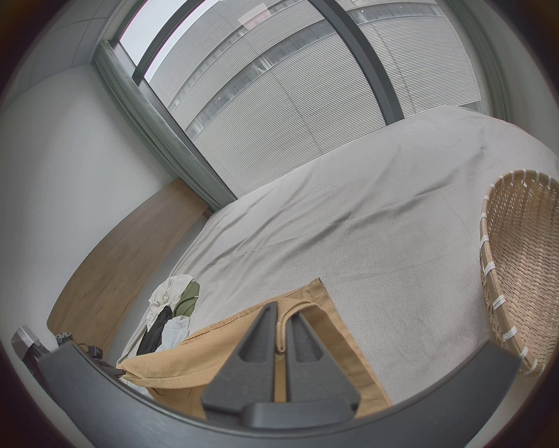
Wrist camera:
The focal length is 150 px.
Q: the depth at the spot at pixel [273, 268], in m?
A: 0.362 metres
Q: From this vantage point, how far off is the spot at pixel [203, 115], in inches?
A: 37.0 inches
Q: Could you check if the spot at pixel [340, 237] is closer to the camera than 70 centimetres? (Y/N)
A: Y
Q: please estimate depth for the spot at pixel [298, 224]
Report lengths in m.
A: 0.442 metres
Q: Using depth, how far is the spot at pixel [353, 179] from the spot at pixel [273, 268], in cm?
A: 37.5 centimetres
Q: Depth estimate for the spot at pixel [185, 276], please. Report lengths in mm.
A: 549 millimetres
